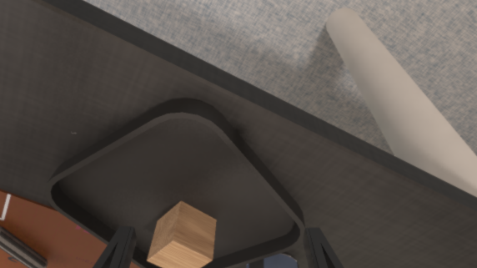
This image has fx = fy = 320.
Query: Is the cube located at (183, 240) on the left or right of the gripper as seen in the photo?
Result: Left
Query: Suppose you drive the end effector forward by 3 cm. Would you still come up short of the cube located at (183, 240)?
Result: Yes
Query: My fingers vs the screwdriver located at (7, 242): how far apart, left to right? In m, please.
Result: Left by 0.209 m
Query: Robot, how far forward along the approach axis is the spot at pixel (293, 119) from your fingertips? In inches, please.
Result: 4.0 in
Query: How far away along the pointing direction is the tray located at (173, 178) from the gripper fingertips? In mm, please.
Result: 99 mm
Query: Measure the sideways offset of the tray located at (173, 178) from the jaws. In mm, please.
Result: Left by 40 mm
